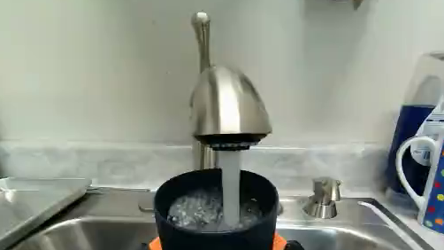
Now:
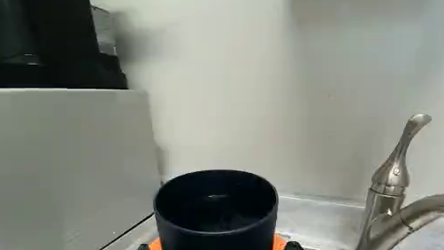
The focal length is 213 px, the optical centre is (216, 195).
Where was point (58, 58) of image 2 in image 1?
out of view
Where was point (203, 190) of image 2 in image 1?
moved
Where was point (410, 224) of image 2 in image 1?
hidden
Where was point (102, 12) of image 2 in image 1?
out of view
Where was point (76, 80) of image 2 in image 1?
out of view
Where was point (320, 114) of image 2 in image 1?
[146, 45]
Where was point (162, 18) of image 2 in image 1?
out of view
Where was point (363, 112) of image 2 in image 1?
[187, 41]
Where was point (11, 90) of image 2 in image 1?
out of view
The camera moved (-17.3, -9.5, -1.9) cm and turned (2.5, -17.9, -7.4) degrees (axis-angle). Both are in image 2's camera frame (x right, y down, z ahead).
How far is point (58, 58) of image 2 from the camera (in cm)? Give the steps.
In image 1: out of view, so can't triangulate
Estimated depth ~ 33.8 cm
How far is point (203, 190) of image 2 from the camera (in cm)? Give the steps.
In image 1: it moved, so can't triangulate
Estimated depth ~ 14.4 cm
